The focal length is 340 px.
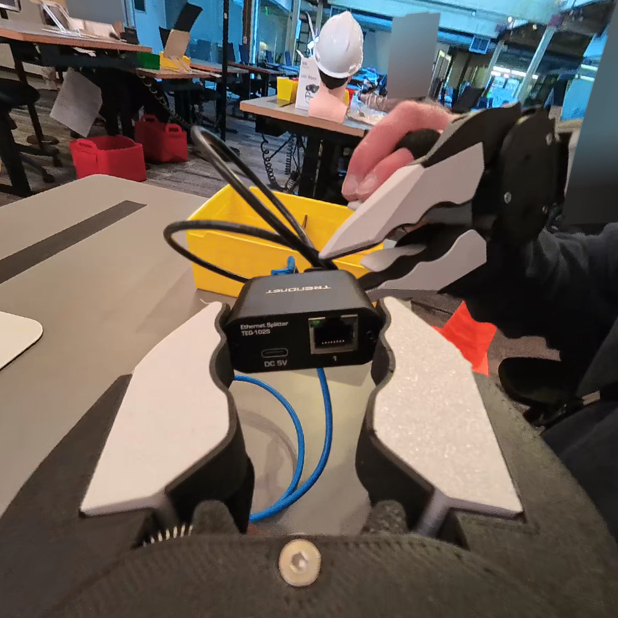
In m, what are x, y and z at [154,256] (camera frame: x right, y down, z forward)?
(-0.260, -0.085, 0.566)

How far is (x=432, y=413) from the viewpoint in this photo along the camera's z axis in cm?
7.7

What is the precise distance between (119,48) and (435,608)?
120.49 inches

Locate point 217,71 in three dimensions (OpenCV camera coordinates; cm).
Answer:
(-100.0, -257.3, 383.3)

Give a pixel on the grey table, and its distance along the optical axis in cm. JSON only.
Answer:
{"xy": [45, 267], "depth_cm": 48.8}

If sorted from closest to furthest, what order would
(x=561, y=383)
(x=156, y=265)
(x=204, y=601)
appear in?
(x=204, y=601), (x=561, y=383), (x=156, y=265)

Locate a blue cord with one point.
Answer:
[301,441]

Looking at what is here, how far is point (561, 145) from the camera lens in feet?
0.675

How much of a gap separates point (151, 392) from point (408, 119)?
20.0 centimetres

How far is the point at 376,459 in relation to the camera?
6.8cm

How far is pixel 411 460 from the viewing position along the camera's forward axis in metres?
0.066

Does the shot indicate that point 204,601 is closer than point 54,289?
Yes

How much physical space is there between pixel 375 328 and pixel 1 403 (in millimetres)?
376

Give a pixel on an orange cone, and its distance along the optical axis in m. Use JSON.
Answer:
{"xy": [465, 337], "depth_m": 1.473}

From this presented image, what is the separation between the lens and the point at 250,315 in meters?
0.110

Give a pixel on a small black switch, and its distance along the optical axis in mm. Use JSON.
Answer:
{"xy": [292, 306], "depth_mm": 113}

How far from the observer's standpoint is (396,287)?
177 mm

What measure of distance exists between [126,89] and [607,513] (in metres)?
3.659

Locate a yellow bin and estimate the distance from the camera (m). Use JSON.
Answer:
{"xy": [244, 250], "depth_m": 0.451}

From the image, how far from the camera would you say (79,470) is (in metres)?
0.063

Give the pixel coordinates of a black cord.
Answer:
(248, 194)

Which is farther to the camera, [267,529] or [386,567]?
[267,529]

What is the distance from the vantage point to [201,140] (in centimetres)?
17.8
